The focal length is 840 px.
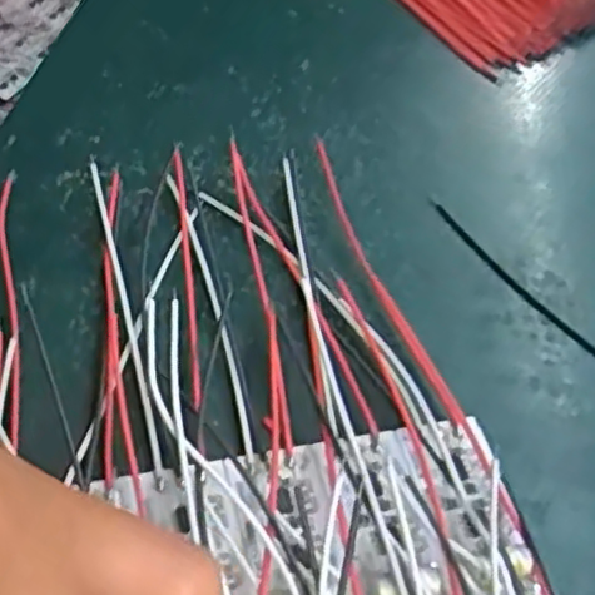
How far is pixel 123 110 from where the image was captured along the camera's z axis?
0.761 ft

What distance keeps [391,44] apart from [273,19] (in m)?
0.037

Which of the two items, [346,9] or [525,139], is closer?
[525,139]

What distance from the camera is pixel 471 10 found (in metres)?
0.274

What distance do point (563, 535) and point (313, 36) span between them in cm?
16.2

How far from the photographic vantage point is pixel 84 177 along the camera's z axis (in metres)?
0.206

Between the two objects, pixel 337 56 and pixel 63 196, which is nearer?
pixel 63 196

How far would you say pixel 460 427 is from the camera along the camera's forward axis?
6.81 inches

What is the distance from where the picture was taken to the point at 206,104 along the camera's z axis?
0.234 m

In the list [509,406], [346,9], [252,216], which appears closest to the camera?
[509,406]

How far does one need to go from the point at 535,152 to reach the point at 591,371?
72 mm

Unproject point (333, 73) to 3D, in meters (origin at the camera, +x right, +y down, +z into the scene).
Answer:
(0.010, -0.065, 0.249)

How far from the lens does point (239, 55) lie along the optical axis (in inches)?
9.87

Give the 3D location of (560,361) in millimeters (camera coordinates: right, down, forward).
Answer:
(57, 14, 193)

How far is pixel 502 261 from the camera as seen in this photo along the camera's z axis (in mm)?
210

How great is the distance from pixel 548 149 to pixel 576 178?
1.2 cm

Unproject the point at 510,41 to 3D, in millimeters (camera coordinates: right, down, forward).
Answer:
(63, -77, 264)

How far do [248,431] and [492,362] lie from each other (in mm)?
58

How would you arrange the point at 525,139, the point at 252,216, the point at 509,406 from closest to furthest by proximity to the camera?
the point at 509,406 → the point at 252,216 → the point at 525,139

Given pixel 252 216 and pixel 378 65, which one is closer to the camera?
pixel 252 216

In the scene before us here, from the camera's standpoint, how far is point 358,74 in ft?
0.819

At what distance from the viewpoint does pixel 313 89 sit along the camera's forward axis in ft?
0.803
